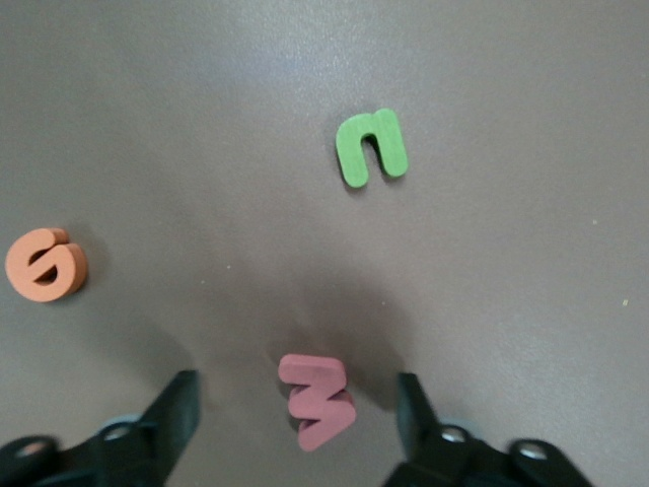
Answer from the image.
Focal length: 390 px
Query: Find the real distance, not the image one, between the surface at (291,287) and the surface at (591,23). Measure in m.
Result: Just about 0.147m.
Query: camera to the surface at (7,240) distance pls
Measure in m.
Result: That's 0.149m.
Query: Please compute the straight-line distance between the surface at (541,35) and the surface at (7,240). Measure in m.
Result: roughly 0.215m
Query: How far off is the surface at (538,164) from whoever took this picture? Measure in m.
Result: It's about 0.146m away.
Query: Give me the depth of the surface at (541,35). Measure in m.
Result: It's roughly 0.143m from the lens.
